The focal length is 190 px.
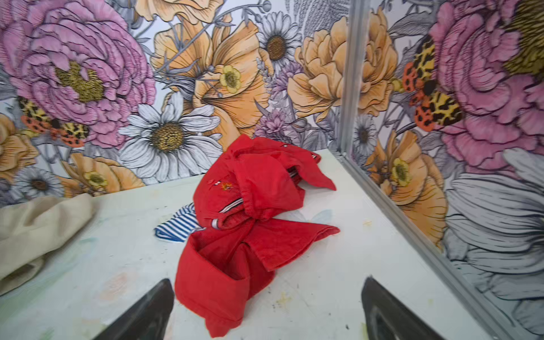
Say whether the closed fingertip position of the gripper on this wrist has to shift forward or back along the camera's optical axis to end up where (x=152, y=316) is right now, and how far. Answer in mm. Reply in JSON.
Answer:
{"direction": "back", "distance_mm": 19}

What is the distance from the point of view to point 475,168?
0.981 feet

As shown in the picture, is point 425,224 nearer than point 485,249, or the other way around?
point 485,249

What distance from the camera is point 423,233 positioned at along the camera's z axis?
42.0cm

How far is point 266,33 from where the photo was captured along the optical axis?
48.6cm

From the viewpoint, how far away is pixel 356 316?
281mm

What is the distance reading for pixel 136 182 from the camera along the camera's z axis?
656 millimetres

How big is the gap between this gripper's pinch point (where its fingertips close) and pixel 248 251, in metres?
0.248

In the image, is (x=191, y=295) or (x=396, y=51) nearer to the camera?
(x=191, y=295)

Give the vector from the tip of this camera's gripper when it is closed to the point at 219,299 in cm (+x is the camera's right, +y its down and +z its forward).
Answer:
(-6.3, 10.2, 16.4)

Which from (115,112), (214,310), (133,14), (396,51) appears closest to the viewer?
(214,310)

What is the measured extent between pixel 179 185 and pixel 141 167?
0.492 ft

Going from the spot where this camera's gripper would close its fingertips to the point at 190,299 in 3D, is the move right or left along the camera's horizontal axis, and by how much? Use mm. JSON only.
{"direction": "left", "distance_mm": 106}

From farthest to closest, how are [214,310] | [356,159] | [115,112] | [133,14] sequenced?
[356,159], [115,112], [133,14], [214,310]

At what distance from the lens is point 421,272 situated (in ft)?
1.037

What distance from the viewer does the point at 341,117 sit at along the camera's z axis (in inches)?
24.56

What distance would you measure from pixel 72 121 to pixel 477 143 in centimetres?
90.0

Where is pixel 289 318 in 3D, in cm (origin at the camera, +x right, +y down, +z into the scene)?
(3.6, 19.9, 29.2)

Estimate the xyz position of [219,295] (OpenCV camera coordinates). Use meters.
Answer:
(-0.064, 0.146, 0.257)

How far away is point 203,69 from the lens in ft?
1.668

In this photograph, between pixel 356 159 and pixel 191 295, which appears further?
pixel 356 159

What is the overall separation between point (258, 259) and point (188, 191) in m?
0.350

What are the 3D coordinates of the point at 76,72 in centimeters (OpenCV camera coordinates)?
(-47.5, -25.0, 47.5)

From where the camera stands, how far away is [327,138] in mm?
668

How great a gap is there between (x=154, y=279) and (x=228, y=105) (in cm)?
44.5

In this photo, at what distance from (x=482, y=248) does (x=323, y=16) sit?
0.562 metres

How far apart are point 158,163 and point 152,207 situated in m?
0.155
